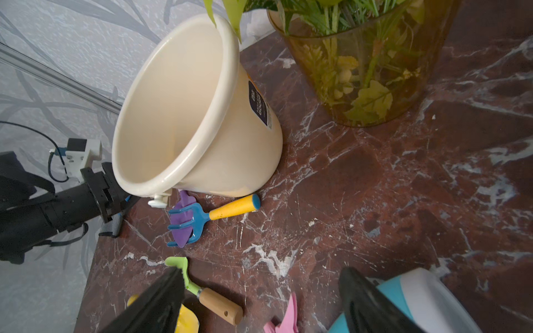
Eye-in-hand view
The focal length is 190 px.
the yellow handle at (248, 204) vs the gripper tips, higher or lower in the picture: Higher.
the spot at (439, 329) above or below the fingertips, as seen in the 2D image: Below.
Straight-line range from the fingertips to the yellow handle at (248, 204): 8.6 inches.
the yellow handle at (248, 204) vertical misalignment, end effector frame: Down 4.0 inches.
